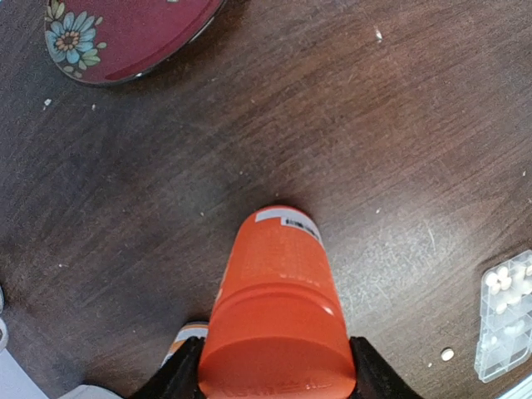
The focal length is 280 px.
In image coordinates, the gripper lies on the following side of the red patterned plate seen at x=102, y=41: right.
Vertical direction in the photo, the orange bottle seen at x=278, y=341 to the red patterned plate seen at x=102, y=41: up.
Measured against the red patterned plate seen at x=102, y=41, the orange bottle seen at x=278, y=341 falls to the right in the image.
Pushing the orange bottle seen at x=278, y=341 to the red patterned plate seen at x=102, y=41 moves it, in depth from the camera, farther
